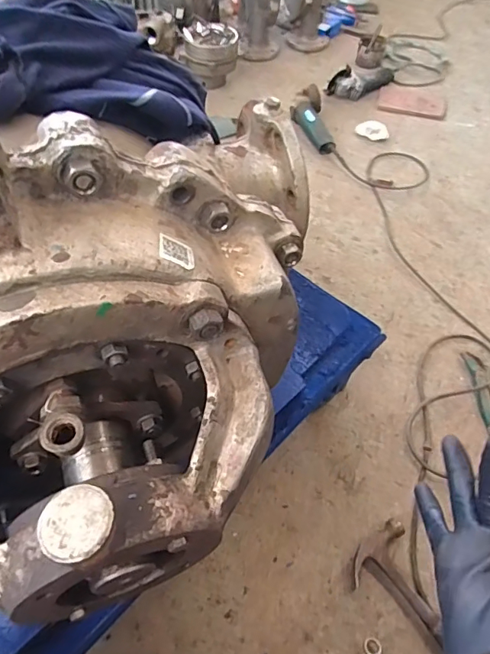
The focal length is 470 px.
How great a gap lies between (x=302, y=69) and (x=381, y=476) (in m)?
1.530

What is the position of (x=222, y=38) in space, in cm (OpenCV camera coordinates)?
(-7.3, -93.1, 150.6)

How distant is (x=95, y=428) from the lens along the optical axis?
1.326 feet

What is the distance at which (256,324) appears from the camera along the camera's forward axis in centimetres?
44.2

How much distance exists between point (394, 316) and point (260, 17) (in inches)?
51.52

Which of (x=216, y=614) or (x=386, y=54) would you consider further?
(x=386, y=54)

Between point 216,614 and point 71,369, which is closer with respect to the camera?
point 71,369

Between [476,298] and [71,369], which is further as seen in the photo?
[476,298]

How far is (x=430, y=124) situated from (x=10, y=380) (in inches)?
64.73

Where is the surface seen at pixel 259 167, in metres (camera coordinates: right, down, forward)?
(0.018, -0.201, 0.589)

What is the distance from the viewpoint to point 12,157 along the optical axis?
32.5 cm

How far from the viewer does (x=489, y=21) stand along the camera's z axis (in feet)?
6.441

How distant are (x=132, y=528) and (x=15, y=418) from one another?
6.66 inches

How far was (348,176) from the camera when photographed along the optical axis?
1.395 meters

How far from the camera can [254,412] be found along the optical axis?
0.395 metres

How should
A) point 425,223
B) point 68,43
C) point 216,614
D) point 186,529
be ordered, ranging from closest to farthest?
point 186,529
point 68,43
point 216,614
point 425,223

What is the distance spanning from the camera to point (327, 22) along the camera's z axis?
6.261 feet

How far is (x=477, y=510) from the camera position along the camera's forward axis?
0.400m

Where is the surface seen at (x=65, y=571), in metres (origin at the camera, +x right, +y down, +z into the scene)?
(-0.113, 0.154, 0.294)

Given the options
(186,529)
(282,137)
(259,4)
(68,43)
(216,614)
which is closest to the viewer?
(186,529)

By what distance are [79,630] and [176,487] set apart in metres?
0.348

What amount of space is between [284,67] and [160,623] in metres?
1.780

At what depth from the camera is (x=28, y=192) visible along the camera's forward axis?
1.101 feet
